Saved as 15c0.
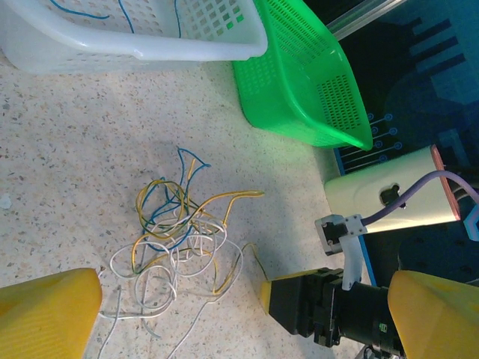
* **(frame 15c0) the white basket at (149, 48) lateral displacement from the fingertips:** 62mm to the left.
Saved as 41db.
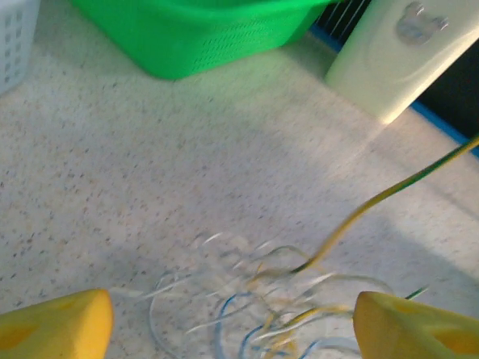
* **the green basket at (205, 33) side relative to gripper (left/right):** Left.
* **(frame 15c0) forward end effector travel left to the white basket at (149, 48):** 136mm.
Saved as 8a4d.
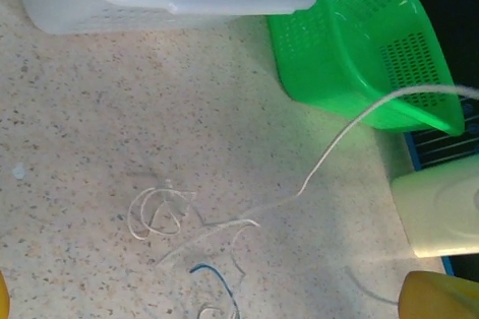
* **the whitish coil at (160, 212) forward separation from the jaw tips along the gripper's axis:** 173mm.
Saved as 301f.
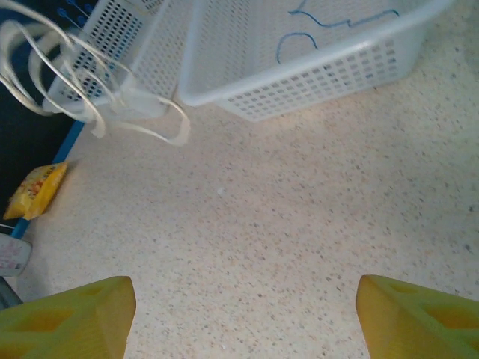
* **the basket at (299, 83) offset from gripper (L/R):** 56mm to the right.
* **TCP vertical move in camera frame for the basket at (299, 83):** Up.
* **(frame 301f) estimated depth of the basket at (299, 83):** 288mm.
